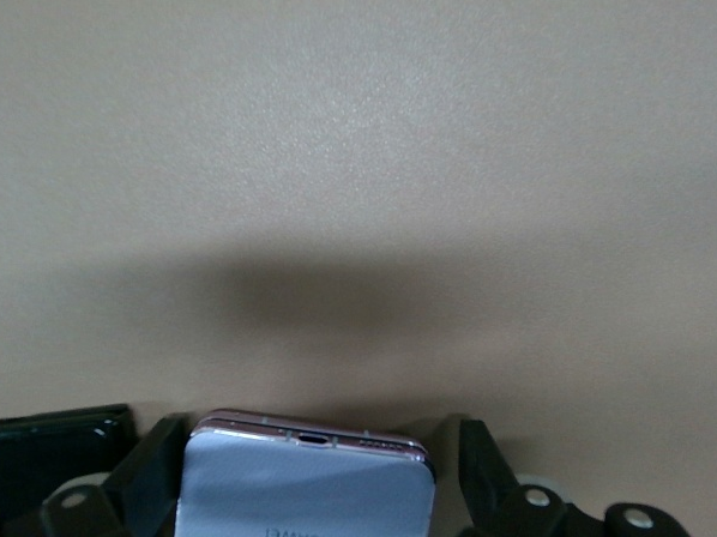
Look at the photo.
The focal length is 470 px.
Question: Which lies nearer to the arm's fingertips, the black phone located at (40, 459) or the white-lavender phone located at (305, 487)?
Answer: white-lavender phone

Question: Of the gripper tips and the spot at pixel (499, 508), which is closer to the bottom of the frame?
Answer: the spot at pixel (499, 508)

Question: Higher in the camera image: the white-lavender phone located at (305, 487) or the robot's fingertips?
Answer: the robot's fingertips

